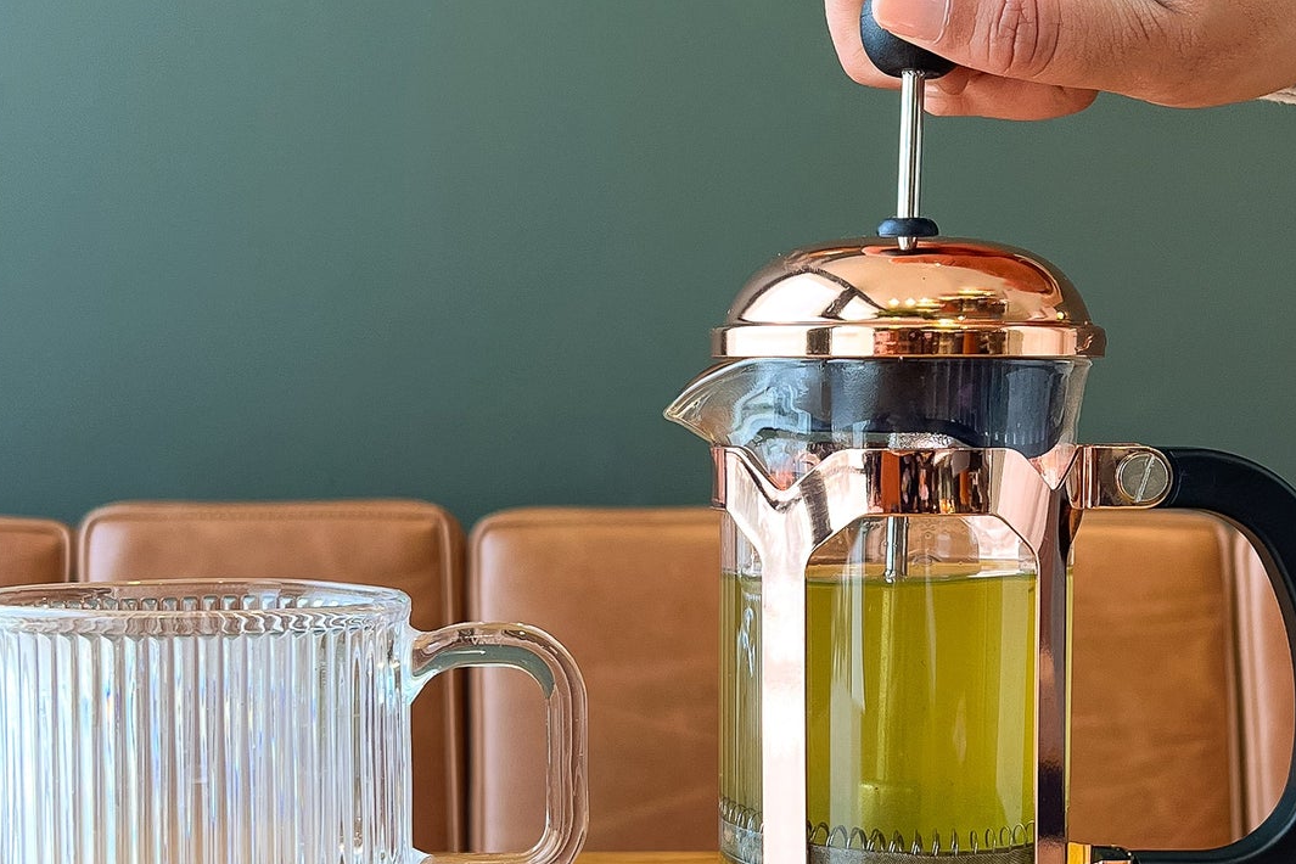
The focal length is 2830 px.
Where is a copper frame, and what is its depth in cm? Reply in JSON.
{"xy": [784, 703], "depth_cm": 58.6}
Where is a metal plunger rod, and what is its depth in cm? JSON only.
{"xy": [907, 121], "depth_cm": 59.8}
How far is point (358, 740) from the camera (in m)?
0.593
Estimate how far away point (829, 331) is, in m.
0.574
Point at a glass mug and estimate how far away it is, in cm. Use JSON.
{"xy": [216, 830], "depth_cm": 57.4}
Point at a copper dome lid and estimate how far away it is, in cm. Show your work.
Position in the image: (909, 304)
Opposite edges: (733, 304), (1081, 304)
Span in the image = 1081 − 733 = 348 px
True span ≈ 7.1 cm
Depth = focal length × true span / span in the image = 2830 × 7.1 / 348 = 57.7 cm
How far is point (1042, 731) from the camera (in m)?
0.593
